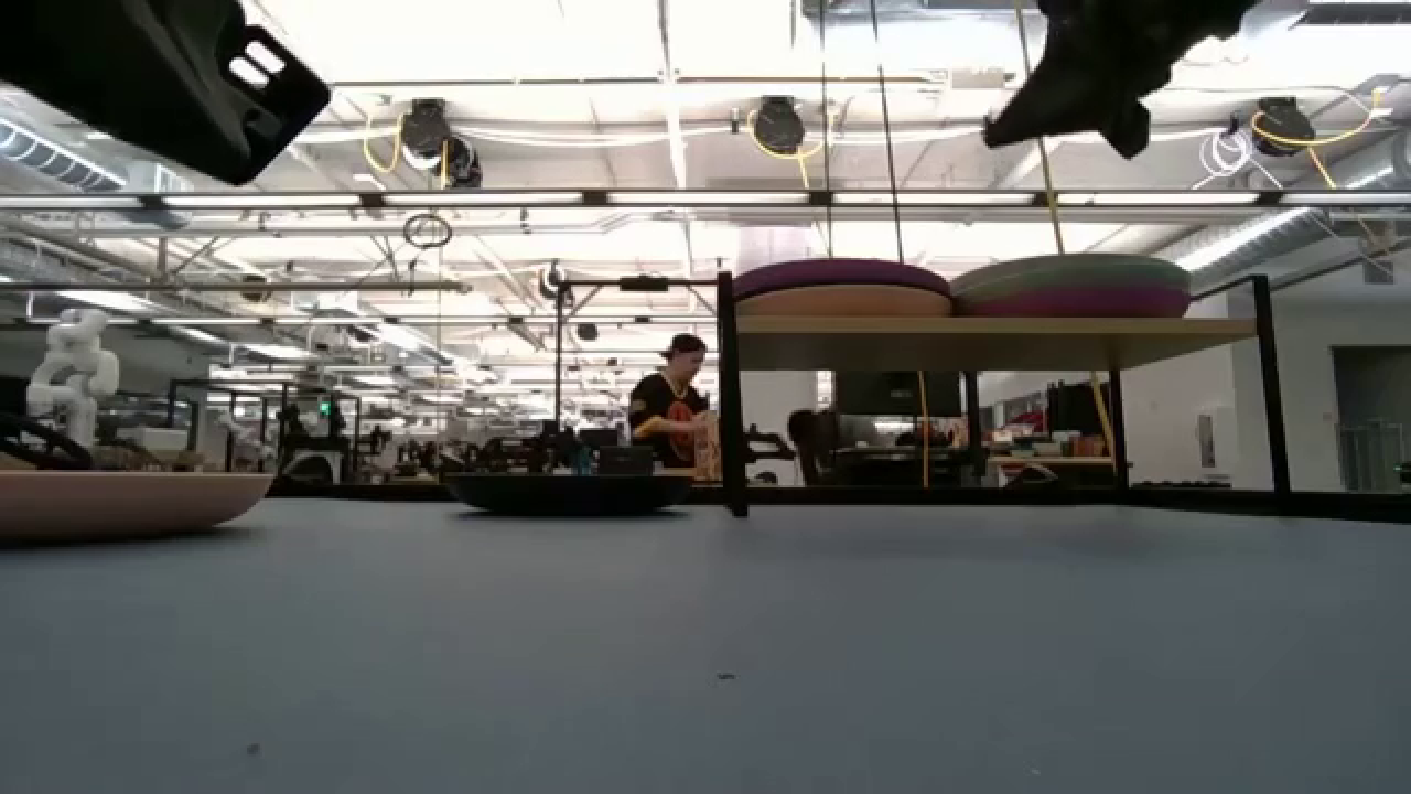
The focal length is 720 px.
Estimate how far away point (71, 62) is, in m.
0.177
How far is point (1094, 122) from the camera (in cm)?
45.6
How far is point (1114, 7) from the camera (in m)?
0.373
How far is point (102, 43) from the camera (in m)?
0.177
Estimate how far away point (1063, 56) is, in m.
0.441
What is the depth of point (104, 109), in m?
0.178
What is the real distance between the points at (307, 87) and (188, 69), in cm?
9.6
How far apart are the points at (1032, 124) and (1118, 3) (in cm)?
9.0
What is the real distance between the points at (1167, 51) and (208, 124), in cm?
48.0
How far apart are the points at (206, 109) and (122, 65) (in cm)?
1.8
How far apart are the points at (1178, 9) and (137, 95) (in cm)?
49.0
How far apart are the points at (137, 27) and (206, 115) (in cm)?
2.7
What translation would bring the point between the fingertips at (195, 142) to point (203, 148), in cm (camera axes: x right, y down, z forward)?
0.1, 0.1, 0.2
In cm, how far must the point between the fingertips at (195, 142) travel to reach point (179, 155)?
0.5
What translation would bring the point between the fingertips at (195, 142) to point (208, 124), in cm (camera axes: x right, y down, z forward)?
0.3, -0.5, 0.1
